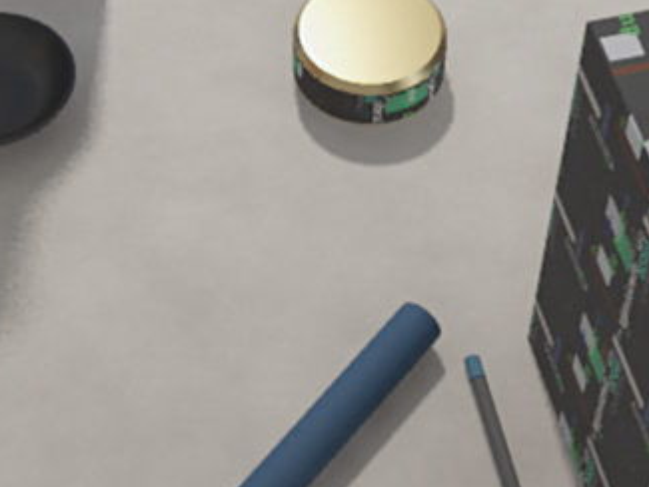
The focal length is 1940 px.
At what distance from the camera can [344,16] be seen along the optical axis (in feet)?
3.504

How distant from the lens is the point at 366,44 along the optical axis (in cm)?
105.7

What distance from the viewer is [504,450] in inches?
37.17

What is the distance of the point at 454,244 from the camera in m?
1.024

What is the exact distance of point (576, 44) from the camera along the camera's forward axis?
3.625 feet

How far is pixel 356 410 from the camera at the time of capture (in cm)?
93.9

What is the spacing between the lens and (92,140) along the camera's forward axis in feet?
3.478

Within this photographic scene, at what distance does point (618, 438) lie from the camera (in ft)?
2.848
